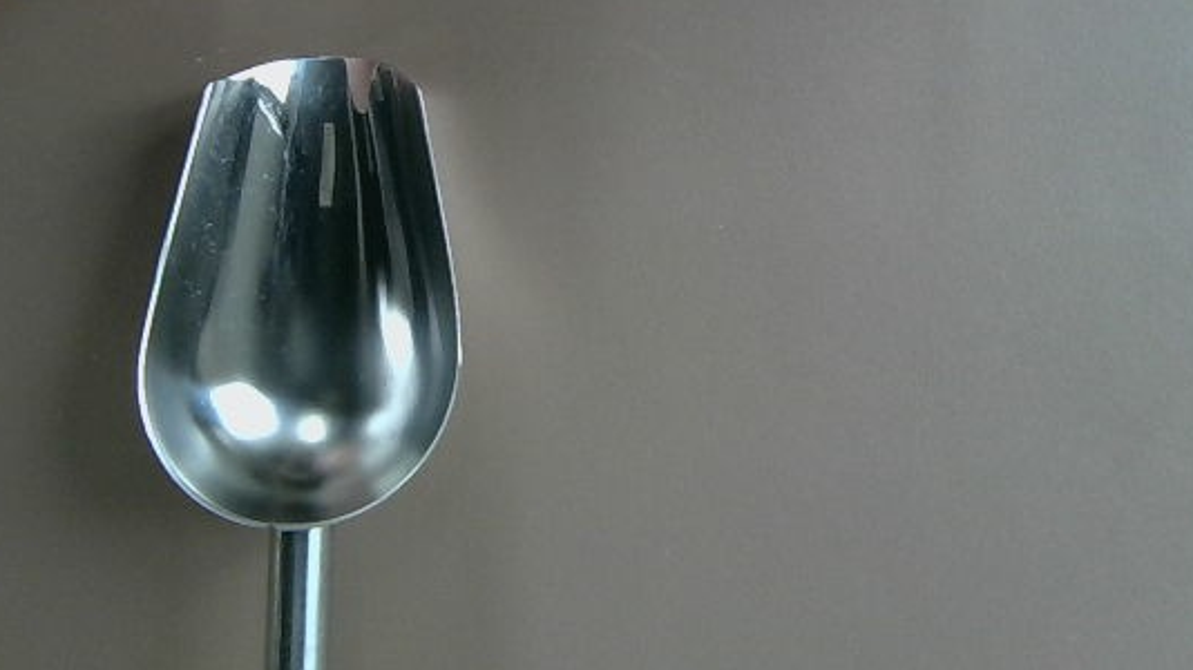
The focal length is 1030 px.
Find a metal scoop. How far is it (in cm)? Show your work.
Pixel: (300, 329)
Opposite edges: (141, 355), (443, 420)
Apparent size = sqrt((443 - 141)^2 + (420 - 355)^2) = 309 px
Physical size: about 9.4 cm
Distance = focal length * physical size / apparent size = 1030 * 9.4 / 309 = 31.3 cm
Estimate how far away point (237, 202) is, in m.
0.33
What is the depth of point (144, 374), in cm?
31.2
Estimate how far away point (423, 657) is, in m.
0.35
